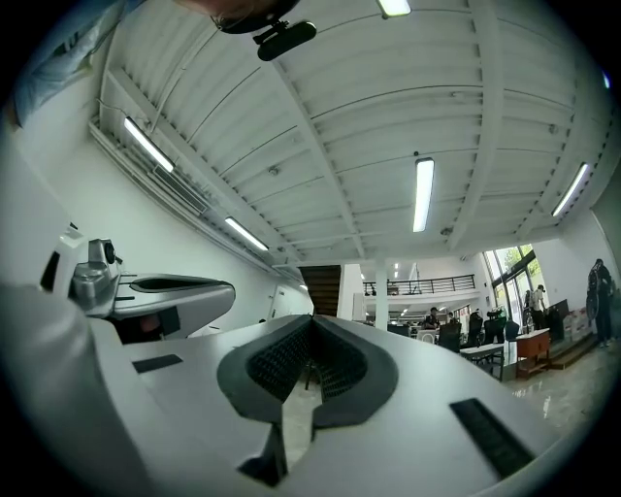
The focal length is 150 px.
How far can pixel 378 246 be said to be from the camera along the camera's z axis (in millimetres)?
2777

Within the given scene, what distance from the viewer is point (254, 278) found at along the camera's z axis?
14.661ft

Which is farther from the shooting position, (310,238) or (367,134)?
(310,238)

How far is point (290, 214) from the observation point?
2.488 metres

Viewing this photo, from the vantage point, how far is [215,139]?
1483 millimetres

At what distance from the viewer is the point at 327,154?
1535mm

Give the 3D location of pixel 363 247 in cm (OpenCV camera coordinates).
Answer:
(107.2, 8.9, 291.4)

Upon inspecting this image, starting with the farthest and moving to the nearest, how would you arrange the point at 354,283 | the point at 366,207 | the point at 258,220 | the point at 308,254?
the point at 354,283 → the point at 308,254 → the point at 258,220 → the point at 366,207

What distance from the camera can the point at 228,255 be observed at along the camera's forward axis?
149.85 inches

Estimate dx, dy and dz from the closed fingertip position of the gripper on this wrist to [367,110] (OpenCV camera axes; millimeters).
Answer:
(534, -1300, 942)

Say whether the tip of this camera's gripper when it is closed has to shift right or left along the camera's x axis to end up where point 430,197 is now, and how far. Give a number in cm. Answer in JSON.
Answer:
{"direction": "right", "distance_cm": 131.4}

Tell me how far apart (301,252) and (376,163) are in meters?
2.609

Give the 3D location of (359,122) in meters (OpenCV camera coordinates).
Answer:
(0.475, -1.180, 1.168)

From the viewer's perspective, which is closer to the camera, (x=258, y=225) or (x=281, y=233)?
(x=258, y=225)

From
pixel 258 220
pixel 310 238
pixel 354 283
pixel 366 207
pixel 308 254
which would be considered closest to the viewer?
pixel 366 207

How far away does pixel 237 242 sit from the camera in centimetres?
375.4

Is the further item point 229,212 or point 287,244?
point 287,244

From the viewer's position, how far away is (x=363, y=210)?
6.950 ft

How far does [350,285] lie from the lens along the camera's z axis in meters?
3.880

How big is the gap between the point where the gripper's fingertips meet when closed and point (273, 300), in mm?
5255

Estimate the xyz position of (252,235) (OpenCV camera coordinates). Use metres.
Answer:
(-1.325, -0.166, 3.189)

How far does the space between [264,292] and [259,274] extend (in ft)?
2.168

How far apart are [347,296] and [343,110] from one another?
3.646 meters

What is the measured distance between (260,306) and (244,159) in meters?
4.303

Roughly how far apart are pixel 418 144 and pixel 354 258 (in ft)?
8.468

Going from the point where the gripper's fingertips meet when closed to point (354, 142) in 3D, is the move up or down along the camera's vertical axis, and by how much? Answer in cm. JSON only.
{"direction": "up", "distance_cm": 111.9}

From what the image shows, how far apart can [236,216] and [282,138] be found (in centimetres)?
194.3
